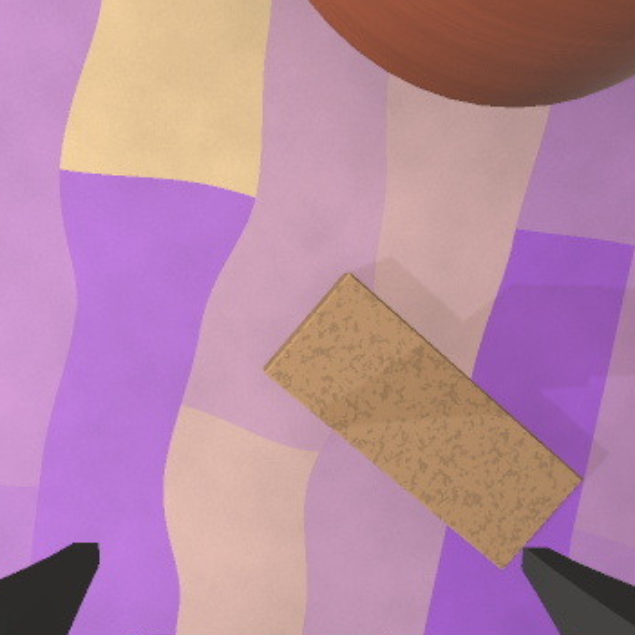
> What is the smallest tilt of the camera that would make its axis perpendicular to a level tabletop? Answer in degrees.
8 degrees
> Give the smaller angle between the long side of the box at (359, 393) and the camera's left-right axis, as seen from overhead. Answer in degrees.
41 degrees
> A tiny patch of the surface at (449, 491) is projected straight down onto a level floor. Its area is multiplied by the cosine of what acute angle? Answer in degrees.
0 degrees
